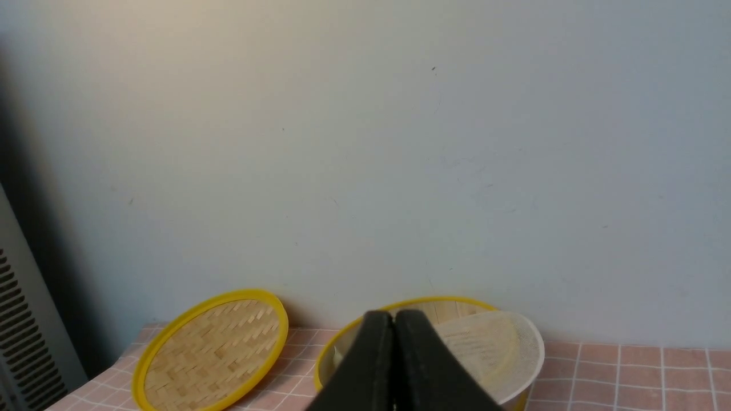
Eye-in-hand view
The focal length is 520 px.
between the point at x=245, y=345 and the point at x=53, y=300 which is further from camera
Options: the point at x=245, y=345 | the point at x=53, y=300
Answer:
the point at x=53, y=300
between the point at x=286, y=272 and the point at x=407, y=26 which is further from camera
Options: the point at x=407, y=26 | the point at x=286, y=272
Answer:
the point at x=286, y=272
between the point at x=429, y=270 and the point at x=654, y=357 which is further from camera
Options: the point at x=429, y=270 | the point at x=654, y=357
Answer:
the point at x=429, y=270
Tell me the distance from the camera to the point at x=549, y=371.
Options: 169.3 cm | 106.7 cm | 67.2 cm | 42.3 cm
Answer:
67.2 cm
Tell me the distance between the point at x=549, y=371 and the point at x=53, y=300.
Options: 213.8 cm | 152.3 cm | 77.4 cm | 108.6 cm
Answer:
108.6 cm
